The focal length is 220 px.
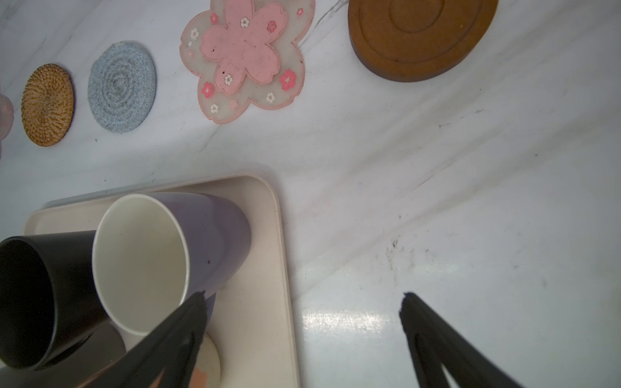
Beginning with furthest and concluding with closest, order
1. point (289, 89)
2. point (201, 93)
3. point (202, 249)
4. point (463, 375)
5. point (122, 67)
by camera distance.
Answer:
point (122, 67), point (201, 93), point (289, 89), point (202, 249), point (463, 375)

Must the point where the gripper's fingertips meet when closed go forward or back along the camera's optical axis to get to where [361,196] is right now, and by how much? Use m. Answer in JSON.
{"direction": "forward", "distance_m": 0.097}

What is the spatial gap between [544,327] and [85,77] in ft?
1.758

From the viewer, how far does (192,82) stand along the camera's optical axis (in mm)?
243

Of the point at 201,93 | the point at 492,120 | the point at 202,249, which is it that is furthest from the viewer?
the point at 201,93

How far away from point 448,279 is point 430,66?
6.23 inches

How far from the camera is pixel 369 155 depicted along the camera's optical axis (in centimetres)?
19.0

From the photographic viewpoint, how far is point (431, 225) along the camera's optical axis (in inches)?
6.94

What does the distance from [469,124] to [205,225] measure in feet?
0.700

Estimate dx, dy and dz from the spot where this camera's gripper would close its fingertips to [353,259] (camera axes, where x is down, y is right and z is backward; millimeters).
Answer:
(13, 46, -98)

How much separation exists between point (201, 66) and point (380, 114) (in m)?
0.196

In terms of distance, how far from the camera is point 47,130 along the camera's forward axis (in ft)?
0.990

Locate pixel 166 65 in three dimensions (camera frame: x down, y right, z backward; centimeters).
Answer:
(-12.9, -15.9, -25.4)

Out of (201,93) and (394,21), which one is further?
(201,93)

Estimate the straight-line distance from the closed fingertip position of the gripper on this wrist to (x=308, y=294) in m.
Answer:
0.119

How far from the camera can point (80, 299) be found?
0.154 m

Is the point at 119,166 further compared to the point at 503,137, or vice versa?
the point at 119,166

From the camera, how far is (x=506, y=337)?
0.531 ft

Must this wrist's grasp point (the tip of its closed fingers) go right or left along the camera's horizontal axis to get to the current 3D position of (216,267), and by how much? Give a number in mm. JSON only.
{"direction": "left", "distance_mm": 61}

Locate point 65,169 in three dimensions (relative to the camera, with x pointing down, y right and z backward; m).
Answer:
(-0.017, -0.327, -0.299)

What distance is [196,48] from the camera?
24.2 cm

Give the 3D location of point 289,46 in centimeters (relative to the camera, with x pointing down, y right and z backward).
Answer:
(-12.4, -1.2, -21.1)

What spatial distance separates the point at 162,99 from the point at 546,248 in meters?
0.378

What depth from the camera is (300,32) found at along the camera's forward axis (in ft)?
0.685

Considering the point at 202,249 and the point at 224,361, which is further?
the point at 224,361

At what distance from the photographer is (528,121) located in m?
0.160

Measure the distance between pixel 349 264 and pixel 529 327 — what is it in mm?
132
